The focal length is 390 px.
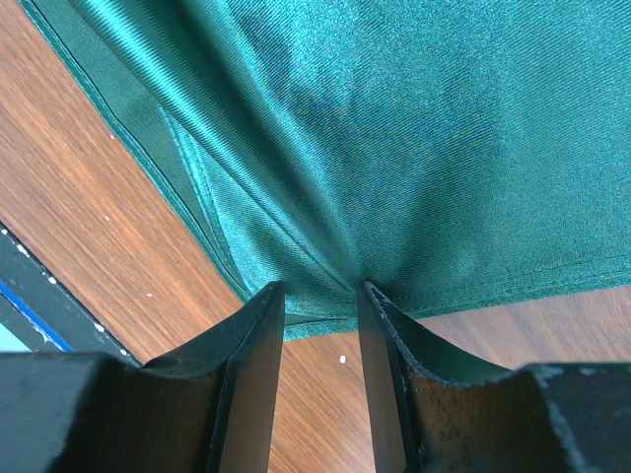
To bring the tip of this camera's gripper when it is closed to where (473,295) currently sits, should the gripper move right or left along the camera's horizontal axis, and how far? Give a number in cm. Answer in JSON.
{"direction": "right", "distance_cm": 5.4}

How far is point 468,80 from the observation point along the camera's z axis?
0.321 ft

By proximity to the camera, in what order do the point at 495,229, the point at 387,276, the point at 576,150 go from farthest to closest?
the point at 387,276, the point at 495,229, the point at 576,150

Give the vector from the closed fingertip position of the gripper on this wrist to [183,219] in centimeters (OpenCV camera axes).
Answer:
(-5.8, -2.8, 1.4)

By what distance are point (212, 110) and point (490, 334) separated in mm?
125

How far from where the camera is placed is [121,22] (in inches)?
4.34

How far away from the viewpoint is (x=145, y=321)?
0.760ft

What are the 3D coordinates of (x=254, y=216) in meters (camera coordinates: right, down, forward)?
(-0.026, -0.010, 0.149)

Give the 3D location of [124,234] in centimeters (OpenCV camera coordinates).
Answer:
(-9.7, -0.4, 18.9)

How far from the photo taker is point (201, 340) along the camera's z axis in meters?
0.088

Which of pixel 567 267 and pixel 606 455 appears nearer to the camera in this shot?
pixel 606 455

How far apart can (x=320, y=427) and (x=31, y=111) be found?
0.216 meters

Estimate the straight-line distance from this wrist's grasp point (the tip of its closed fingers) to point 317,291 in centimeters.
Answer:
1.1

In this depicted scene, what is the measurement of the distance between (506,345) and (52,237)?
9.23 inches

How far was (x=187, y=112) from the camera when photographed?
0.125m

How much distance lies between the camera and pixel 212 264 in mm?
174

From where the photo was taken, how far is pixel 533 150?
4.02 inches

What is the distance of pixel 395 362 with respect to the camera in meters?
0.075

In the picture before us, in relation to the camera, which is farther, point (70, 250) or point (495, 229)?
point (70, 250)

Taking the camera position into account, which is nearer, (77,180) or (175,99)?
(175,99)

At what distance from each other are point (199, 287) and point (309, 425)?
0.361 ft

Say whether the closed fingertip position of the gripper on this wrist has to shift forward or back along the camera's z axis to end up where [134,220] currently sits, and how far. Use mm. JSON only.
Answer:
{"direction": "forward", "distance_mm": 30}

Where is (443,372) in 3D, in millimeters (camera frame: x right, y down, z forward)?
(20, 22, 65)

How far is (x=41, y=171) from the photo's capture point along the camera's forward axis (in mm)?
184

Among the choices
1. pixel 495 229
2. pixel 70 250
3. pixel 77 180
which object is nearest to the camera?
pixel 495 229

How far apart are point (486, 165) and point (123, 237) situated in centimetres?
16.8
